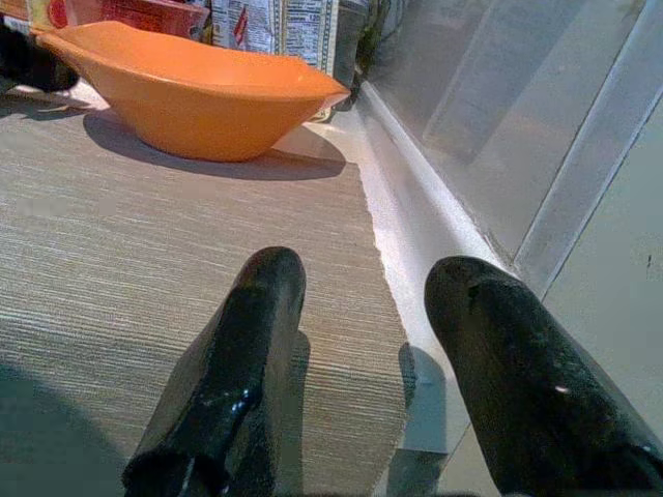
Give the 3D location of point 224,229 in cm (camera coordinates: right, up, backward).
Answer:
(-4.9, 0.8, -19.3)

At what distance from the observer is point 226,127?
0.238 m

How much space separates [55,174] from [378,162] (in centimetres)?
21.2

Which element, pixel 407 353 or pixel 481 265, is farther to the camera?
pixel 407 353

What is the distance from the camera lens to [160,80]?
0.201 meters

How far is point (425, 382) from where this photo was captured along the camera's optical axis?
13.1 centimetres

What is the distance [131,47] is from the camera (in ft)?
1.123

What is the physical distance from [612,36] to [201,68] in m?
0.343

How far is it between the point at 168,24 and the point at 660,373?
43.2 cm

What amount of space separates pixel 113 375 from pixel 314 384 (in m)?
0.060

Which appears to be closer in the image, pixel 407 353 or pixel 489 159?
pixel 407 353

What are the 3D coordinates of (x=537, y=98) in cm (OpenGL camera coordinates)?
(6.9, 4.9, -13.9)

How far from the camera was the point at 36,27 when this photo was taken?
0.434 meters

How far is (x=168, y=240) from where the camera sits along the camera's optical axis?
0.570ft

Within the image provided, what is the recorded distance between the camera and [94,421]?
0.134 meters

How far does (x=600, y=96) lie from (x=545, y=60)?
0.118ft

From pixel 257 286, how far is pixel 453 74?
0.195m

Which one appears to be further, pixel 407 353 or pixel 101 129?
pixel 101 129

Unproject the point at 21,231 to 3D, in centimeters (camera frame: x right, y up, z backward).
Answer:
(-11.7, 0.6, -15.7)

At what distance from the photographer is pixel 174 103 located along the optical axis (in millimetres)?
217

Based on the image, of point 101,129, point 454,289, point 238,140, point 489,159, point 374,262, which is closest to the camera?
point 454,289

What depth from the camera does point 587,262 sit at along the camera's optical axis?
0.366 feet

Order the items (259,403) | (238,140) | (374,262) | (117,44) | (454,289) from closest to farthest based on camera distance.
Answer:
1. (259,403)
2. (454,289)
3. (374,262)
4. (238,140)
5. (117,44)
